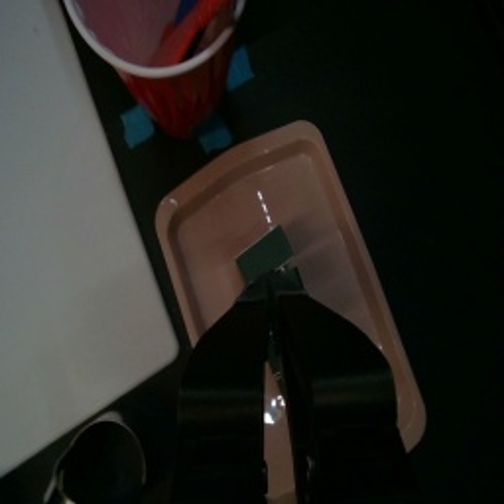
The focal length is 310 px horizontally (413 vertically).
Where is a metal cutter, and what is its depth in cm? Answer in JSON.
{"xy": [95, 469], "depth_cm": 22.8}
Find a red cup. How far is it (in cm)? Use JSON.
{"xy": [176, 79], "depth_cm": 17.6}
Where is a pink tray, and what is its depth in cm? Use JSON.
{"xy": [217, 207], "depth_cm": 26.2}
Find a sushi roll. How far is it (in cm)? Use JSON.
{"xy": [262, 252], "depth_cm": 23.1}
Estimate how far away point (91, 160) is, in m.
0.260
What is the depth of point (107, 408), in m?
0.239
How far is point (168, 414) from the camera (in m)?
0.242
